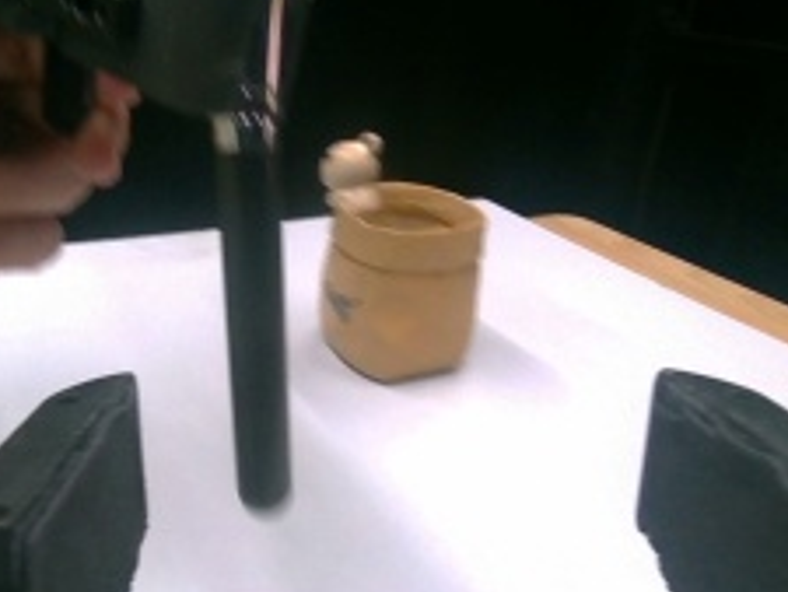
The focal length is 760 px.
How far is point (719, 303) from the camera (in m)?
0.525
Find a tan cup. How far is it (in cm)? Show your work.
Pixel: (401, 281)
Edge pixels: (323, 274), (472, 290)
Size in the image = √((472 − 323)² + (290 − 274)²) = 150 px
Actual size ≈ 7.2 cm
Depth = focal length × actual size / size in the image = 760 × 7.2 / 150 = 36.5 cm
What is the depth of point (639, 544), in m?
0.276
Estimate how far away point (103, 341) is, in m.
0.391
